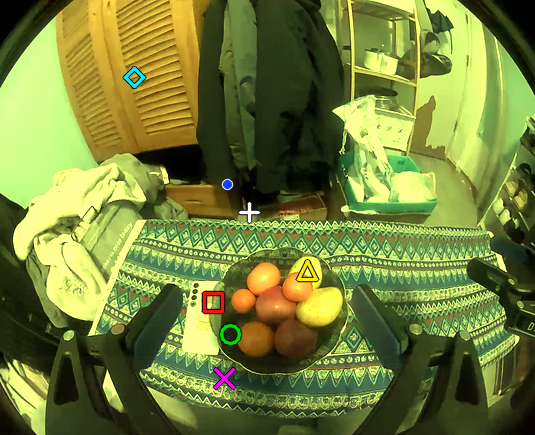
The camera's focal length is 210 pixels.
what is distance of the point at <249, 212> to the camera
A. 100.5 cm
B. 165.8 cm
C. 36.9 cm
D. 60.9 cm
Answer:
A
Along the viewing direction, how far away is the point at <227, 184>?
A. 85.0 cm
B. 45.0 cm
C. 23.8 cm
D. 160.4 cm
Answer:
A
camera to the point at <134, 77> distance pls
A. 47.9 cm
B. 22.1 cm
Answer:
A
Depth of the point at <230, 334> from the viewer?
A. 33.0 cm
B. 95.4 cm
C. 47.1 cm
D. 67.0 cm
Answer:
A
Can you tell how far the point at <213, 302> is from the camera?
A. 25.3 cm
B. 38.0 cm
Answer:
B
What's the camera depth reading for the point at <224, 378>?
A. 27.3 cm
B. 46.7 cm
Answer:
A
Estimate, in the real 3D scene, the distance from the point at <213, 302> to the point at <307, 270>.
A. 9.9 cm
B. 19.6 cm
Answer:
B
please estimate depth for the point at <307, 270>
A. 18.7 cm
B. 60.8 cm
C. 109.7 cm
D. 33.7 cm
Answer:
D
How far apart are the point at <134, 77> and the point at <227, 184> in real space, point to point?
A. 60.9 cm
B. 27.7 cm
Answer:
A
